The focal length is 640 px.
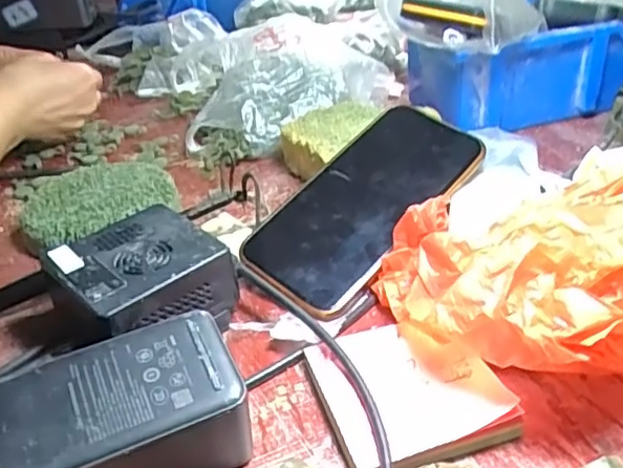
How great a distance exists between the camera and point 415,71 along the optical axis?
24.06 inches

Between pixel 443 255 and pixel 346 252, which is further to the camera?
pixel 346 252

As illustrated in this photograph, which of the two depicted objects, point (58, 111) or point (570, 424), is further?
point (58, 111)

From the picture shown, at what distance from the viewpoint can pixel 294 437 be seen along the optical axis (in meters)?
0.288

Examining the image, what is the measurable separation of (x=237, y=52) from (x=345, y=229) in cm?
27.4

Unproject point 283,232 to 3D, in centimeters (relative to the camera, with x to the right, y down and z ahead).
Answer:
(-1.7, -0.1, 38.9)

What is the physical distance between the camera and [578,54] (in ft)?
1.696

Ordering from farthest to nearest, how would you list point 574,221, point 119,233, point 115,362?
1. point 119,233
2. point 574,221
3. point 115,362

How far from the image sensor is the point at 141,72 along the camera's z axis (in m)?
0.706

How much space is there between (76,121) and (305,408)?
0.361m

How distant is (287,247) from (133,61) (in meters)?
0.461

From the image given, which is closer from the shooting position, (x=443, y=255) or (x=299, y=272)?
(x=443, y=255)

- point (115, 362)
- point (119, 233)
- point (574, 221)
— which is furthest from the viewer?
point (119, 233)

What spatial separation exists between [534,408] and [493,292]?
62 millimetres

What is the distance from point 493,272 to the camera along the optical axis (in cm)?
28.1

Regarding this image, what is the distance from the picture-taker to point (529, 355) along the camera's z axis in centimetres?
25.8

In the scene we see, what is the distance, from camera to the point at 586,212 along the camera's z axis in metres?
0.306

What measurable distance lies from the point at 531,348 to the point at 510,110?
31.9 cm

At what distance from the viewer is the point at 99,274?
322mm

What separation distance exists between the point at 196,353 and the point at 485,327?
0.395 ft

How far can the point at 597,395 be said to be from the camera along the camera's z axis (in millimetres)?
293

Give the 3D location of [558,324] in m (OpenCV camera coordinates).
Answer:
(0.102, 0.038, 0.264)

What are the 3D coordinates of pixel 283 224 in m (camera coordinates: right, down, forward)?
(-0.017, -0.006, 0.394)
